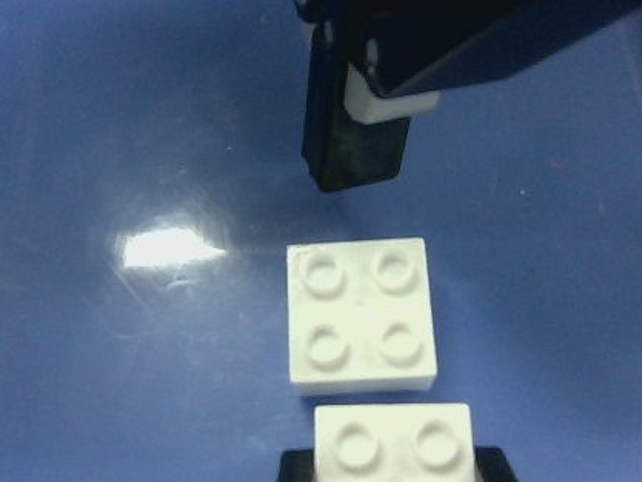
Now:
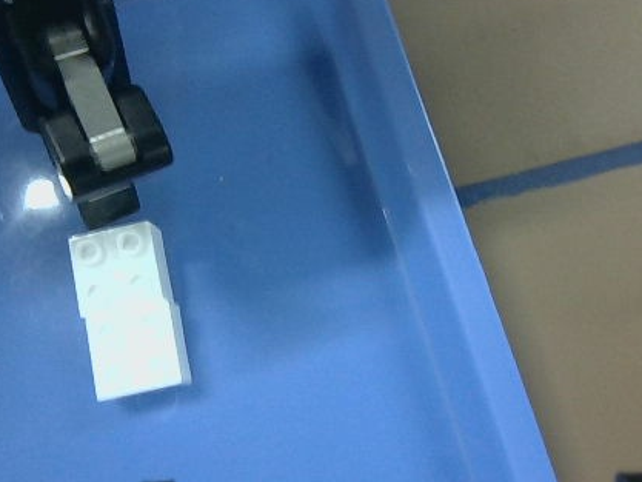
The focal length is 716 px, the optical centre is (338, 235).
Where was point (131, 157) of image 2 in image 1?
moved
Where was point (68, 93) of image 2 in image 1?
moved
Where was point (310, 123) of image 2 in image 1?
out of view
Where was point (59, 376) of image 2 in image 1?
[213, 466]
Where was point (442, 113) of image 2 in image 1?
out of view
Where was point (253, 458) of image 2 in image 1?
out of view
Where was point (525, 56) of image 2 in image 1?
out of view
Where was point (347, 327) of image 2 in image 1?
out of view
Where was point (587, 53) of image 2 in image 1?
out of view
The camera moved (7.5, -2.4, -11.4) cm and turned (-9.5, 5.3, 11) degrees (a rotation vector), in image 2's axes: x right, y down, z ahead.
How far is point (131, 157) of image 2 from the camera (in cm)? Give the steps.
Same point in image 1: it moved, so can't triangulate
Estimated depth ≈ 18.8 cm
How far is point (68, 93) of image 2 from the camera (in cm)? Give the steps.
Same point in image 1: it moved, so can't triangulate
Estimated depth ≈ 18.8 cm
